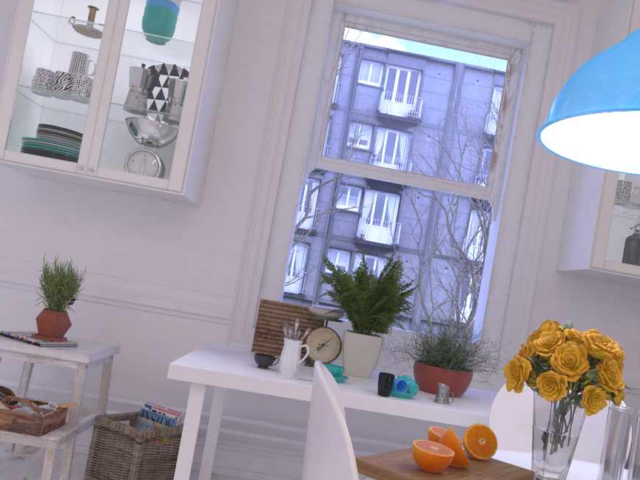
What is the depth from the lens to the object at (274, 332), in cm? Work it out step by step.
Opposite edges: (257, 314), (323, 325)
Real span across the line of sight ≈ 29.7 cm
Apparent span = √((323 − 257)² + (325 − 314)²) = 67 px
Focal length ≈ 660 px
Depth = focal length × real span ÷ apparent span = 660 × 29.7 ÷ 67 = 292.6 cm
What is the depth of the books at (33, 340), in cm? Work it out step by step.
Opposite edges: (0, 331), (76, 346)
Real span across the line of sight ≈ 32.0 cm
Apparent span = √((76 − 0)² + (346 − 331)²) = 77 px
Depth = focal length × real span ÷ apparent span = 660 × 32.0 ÷ 77 = 274.3 cm
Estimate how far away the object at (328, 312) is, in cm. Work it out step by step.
Opposite edges: (308, 309), (344, 314)
Real span across the line of sight ≈ 15.5 cm
Apparent span = √((344 − 308)² + (314 − 309)²) = 36 px
Depth = focal length × real span ÷ apparent span = 660 × 15.5 ÷ 36 = 284.2 cm
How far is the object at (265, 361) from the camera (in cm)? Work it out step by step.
Opposite edges: (254, 357), (278, 361)
Real span across the line of sight ≈ 9.3 cm
Apparent span = √((278 − 254)² + (361 − 357)²) = 24 px
Depth = focal length × real span ÷ apparent span = 660 × 9.3 ÷ 24 = 255.8 cm
